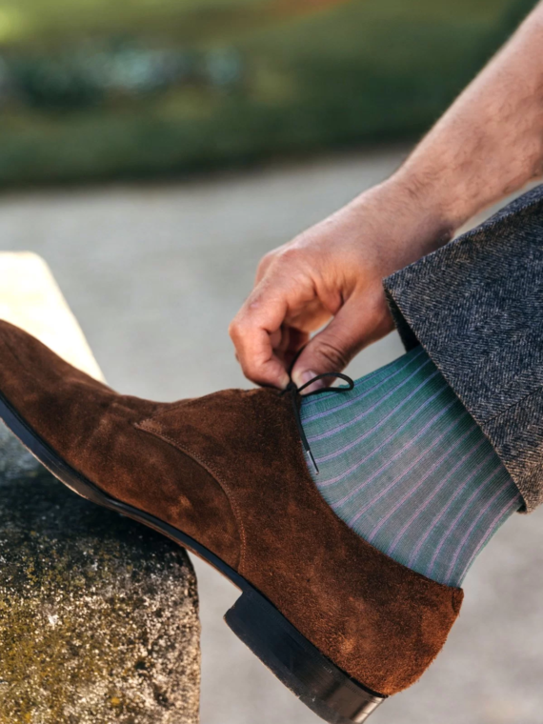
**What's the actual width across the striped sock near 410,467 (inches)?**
Roughly 3.3 inches

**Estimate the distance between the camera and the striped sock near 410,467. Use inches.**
Roughly 23.3 inches

